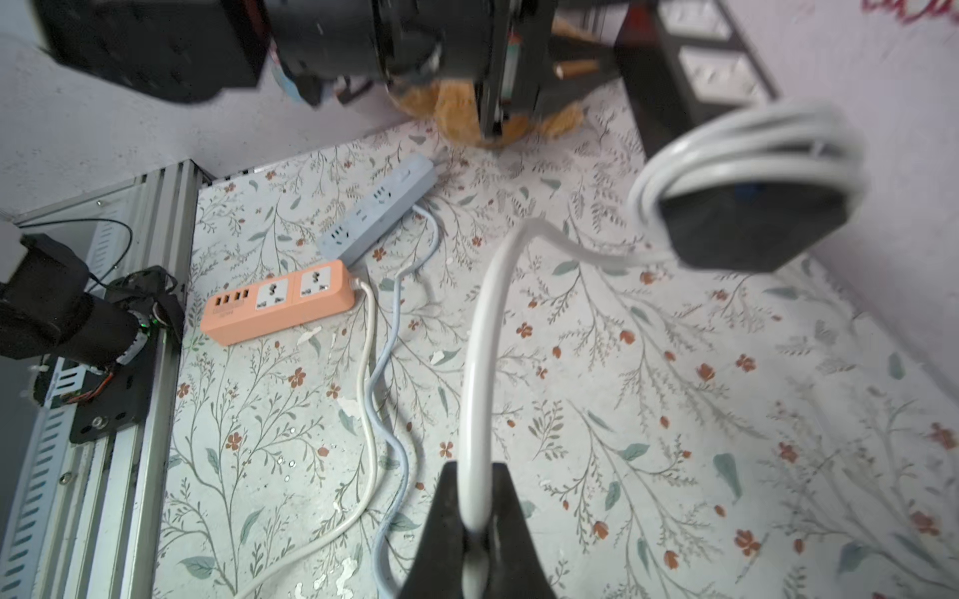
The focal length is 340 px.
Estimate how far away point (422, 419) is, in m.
0.331
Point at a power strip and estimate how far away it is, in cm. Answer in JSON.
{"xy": [387, 202], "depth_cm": 42.2}
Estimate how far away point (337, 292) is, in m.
0.371
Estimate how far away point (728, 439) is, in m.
0.297
